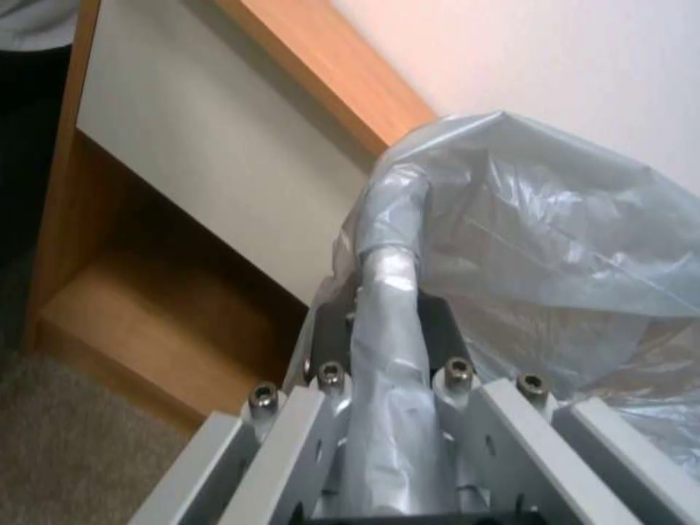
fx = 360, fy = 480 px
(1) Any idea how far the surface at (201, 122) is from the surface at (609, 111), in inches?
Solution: 26 inches
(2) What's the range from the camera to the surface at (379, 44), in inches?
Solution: 23 inches
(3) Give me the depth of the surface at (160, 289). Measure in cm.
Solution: 55 centimeters
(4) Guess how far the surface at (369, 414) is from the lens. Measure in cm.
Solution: 10 centimeters
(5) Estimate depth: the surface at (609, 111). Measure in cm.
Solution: 61 centimeters
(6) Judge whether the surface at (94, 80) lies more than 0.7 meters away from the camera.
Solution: no
